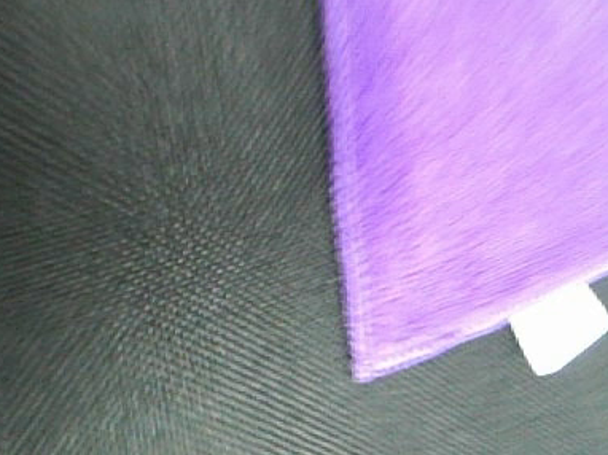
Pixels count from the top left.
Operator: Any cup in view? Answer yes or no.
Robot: no
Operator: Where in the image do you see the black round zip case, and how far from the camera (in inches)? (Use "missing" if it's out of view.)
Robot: missing
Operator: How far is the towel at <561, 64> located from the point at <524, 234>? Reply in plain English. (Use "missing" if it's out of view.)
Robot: Around 1.6 inches.
